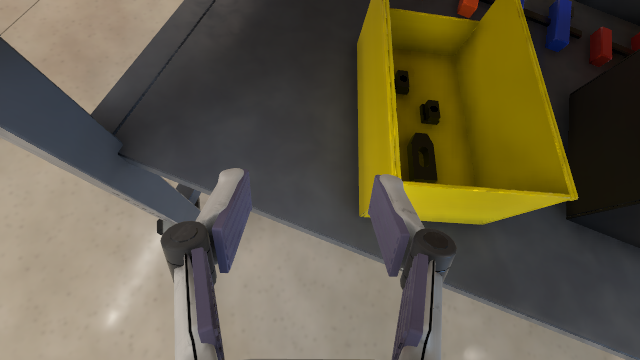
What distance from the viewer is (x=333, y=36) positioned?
0.428 meters

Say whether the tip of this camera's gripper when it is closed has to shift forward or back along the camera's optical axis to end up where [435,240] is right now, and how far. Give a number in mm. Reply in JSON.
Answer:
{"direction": "back", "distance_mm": 36}

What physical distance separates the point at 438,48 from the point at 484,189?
0.288m

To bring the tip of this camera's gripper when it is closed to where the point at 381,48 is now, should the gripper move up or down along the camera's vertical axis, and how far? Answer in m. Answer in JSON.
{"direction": "up", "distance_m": 0.152}

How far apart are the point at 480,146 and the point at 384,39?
7.61 inches

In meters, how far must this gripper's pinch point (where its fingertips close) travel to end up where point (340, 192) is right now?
0.210

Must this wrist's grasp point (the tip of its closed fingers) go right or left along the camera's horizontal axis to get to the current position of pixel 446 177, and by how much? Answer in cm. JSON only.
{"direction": "right", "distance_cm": 16.9}

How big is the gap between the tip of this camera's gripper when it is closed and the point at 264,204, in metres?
0.201

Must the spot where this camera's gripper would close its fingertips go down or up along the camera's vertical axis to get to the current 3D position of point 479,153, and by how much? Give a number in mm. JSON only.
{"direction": "up", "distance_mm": 46}

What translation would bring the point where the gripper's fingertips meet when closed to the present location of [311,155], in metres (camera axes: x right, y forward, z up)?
(-0.007, 0.220, 0.043)

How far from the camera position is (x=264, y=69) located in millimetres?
391

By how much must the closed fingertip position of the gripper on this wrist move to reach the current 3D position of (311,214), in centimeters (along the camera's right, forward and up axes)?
(-0.6, 19.4, -2.9)

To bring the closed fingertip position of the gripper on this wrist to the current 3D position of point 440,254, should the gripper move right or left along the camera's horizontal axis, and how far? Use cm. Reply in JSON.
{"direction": "right", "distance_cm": 4.5}

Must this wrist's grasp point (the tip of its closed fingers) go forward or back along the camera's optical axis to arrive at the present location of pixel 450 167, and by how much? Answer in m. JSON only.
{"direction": "forward", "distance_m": 0.234}

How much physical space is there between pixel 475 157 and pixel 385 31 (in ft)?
0.674

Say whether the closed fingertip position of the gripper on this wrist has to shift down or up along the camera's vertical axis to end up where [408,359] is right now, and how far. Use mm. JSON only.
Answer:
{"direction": "down", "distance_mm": 35}

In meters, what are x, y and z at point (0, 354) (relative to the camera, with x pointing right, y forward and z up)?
(-0.730, 0.638, -0.399)

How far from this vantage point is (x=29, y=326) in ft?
2.174

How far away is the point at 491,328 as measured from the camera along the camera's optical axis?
0.795 metres

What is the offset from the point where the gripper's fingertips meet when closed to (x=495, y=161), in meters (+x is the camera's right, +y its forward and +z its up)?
(0.214, 0.198, 0.034)
